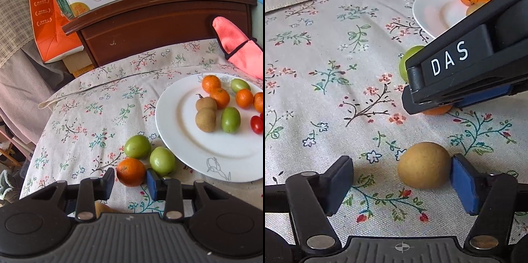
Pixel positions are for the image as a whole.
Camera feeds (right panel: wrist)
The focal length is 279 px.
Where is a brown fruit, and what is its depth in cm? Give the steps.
Position in the image: (423, 165)
Endpoints: (423, 142), (423, 189)
Span in pixels = 189 - 142 = 47 px
Physical span ≈ 2.7 cm
Distance from the camera = focal length × physical span / span in pixels = 279 × 2.7 / 47 = 16.0 cm
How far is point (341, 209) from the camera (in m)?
0.148
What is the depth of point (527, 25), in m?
0.065
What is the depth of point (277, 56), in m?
0.255
